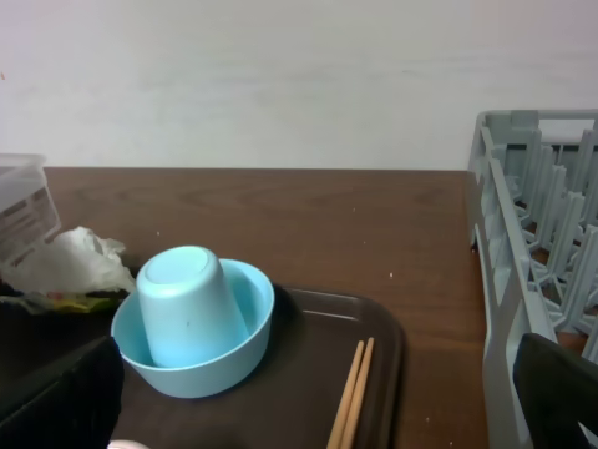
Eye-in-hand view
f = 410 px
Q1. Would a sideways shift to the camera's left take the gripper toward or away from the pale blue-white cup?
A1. Toward.

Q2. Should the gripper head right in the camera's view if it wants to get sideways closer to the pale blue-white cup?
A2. No.

